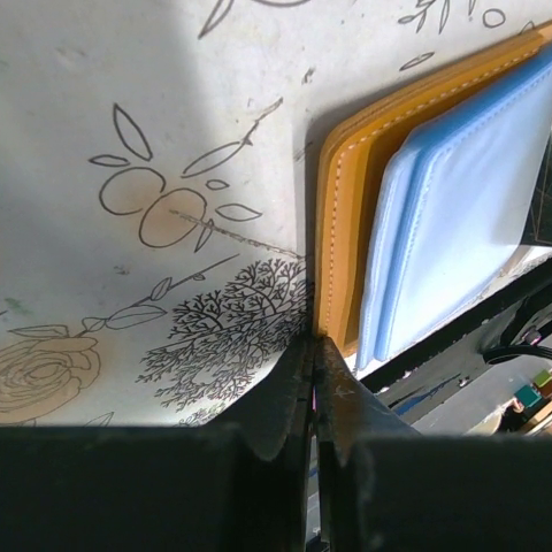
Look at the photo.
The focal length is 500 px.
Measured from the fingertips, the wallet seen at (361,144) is 7.3 cm away.
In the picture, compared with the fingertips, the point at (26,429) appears lower.
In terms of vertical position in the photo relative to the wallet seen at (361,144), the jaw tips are further down.
